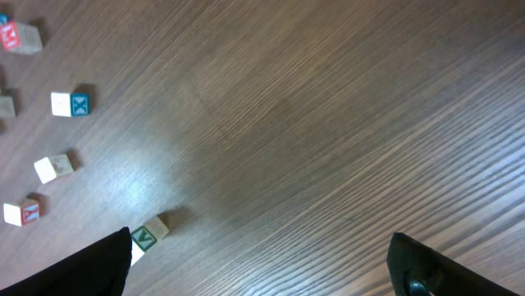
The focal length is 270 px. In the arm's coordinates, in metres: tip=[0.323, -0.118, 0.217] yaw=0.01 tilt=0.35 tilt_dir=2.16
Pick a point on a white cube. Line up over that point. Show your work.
White cube: pixel (53, 167)
Going straight down, the gripper lands at: (298, 150)
Gap right in the picture ≈ -0.340 m
Gap up in the picture ≈ -0.033 m
Picture right, in the arm's axes = (cos(yaw), sin(yaw)) = (cos(0.01), sin(0.01)) = (1.000, 0.010)
Picture up, in the arm's axes = (-sin(yaw), cos(yaw)) = (-0.010, 1.000)
Move = gap right * picture right + gap up * picture up = -0.340 * (1.000, 0.010) + (-0.033) * (-0.010, 1.000) = (-0.340, -0.036) m
Target = tip + move = (0.323, -0.118) + (-0.340, -0.036) = (-0.017, -0.154) m
Distance to move = sqrt((-0.340)^2 + (-0.036)^2) = 0.342 m
Already lined up (within 0.02 m)? 0.342 >= 0.02, so no
